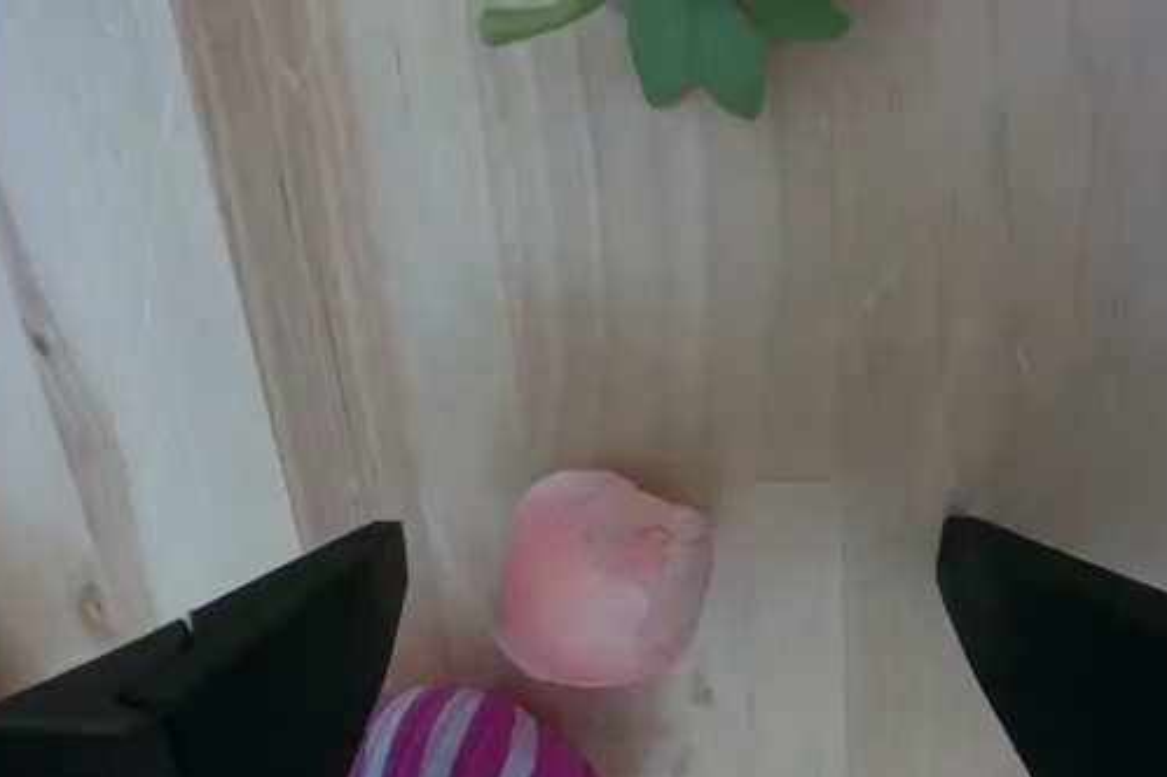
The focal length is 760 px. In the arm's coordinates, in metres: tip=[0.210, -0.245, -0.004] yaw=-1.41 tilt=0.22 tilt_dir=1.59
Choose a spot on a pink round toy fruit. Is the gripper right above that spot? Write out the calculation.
Pink round toy fruit: at (609, 562)
Going straight down, the gripper lands at: (681, 561)
Gap right in the image: about -0.009 m
Gap up in the image: about 0.003 m
Image right, in the arm's axes = (cos(yaw), sin(yaw)) = (cos(-1.41), sin(-1.41)) = (0.160, -0.987)
Image up, in the arm's axes = (-sin(yaw), cos(yaw)) = (0.987, 0.160)
Move = gap right * image right + gap up * image up = -0.009 * (0.160, -0.987) + 0.003 * (0.987, 0.160) = (0.002, 0.009) m
New position = tip + move = (0.210, -0.245) + (0.002, 0.009) = (0.212, -0.236) m
Distance to move = sqrt(0.002^2 + 0.009^2) = 0.009 m
Lined up (within 0.02 m)? 0.009 < 0.02, so yes
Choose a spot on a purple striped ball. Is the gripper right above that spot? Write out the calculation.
Purple striped ball: at (468, 773)
Going straight down, the gripper lands at: (681, 561)
Gap right in the image: about -0.028 m
Gap up in the image: about -0.028 m
Image right, in the arm's axes = (cos(yaw), sin(yaw)) = (cos(-1.41), sin(-1.41)) = (0.160, -0.987)
Image up, in the arm's axes = (-sin(yaw), cos(yaw)) = (0.987, 0.160)
Move = gap right * image right + gap up * image up = -0.028 * (0.160, -0.987) + (-0.028) * (0.987, 0.160) = (-0.032, 0.023) m
New position = tip + move = (0.210, -0.245) + (-0.032, 0.023) = (0.178, -0.222) m
Distance to move = sqrt((-0.032)^2 + 0.023^2) = 0.039 m
Lined up (within 0.02 m)? 0.039 >= 0.02, so no
